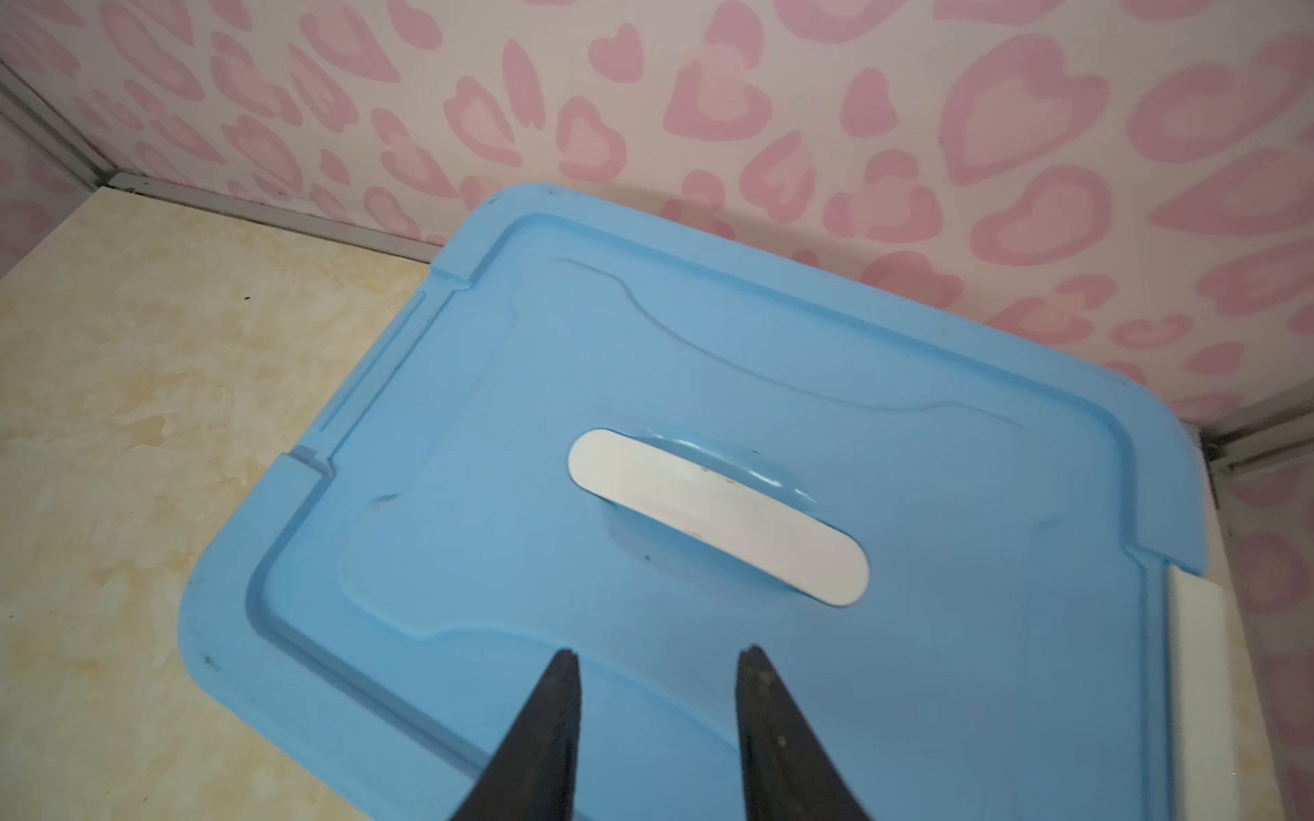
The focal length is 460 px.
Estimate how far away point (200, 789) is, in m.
0.29
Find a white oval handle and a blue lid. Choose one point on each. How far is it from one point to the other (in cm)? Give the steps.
White oval handle: pixel (627, 471), depth ≈ 17.6 cm
Blue lid: pixel (417, 557), depth ≈ 16.6 cm
Offset in the image plane ≈ 8.0 cm
Depth offset = 17.6 - 16.6 = 1.0 cm
Total distance = √(offset in the image plane² + depth offset²) = √(8.0² + 1.0²) = 8.1 cm
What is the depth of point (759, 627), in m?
0.15
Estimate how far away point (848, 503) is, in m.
0.17
